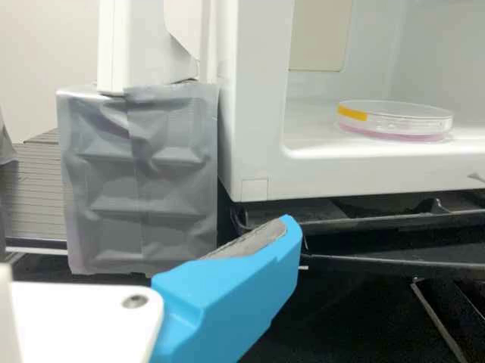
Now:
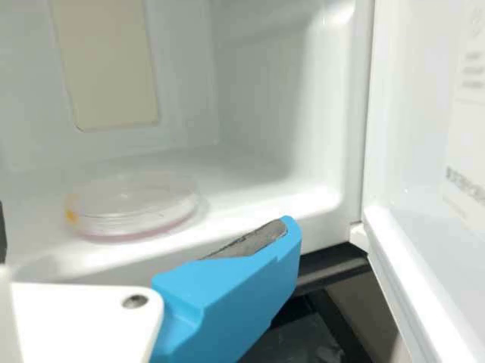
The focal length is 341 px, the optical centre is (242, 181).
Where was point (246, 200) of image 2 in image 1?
[479, 133]
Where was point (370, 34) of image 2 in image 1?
out of view
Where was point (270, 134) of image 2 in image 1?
[480, 84]
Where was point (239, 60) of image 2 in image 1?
[450, 12]
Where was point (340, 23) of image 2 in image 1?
out of view
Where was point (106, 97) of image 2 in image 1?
[308, 37]
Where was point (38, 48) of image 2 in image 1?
out of view
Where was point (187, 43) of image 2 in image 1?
out of view
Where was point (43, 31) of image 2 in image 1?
out of view
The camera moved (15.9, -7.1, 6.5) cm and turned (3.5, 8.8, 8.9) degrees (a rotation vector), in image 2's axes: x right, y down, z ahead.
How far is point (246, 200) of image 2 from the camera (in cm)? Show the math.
Match in image 1: (479, 133)
Lens distortion: small
Corrected for the turn = (479, 133) rotated by (-3.5, -8.8, -8.9) degrees = (399, 128)
Parallax in x = 399 − 246 = 153 px
Pixels from centre = 399 − 242 = 157 px
Depth = (focal length × move right − pixels from centre × move ahead) ÷ parallax = (341 × 15.9 − 157 × 6.5) ÷ 153 = (5421.9 − 1020.5) ÷ 153 = 4401.4 ÷ 153 = 28.8 cm
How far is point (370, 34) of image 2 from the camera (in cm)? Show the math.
Match in image 1: out of view, so can't triangulate
Depth by eye ≈ 23.2 cm
